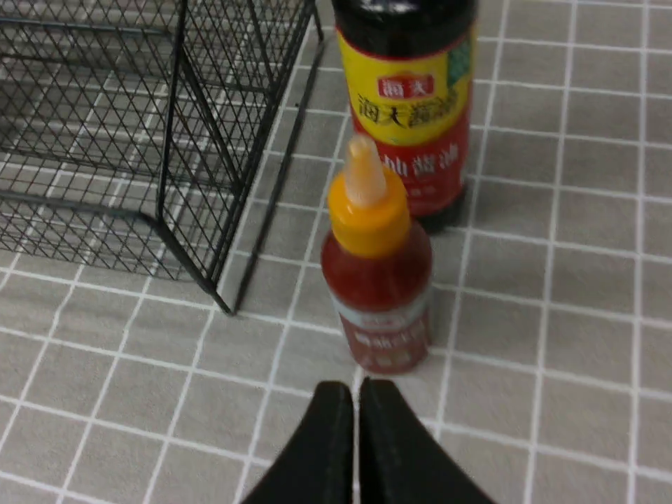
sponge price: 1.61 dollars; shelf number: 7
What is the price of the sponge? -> The sponge costs 1.61 dollars.
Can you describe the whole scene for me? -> A small bottle of red sauce with an orange cap stands in front of a larger dark bottle with a yellow and red label. A black wire basket sits to the left, all on a grey tiled surface with pale lines. The dark tips of a gripper show at the bottom edge.
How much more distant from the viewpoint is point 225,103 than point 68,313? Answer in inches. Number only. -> 2.6
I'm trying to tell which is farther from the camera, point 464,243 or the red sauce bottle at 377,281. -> point 464,243
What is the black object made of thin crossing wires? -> It looks like a black wire mesh basket or rack.
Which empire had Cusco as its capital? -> The Inca Empire
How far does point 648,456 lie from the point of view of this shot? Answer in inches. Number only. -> 12.7
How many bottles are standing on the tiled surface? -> There are two bottles.
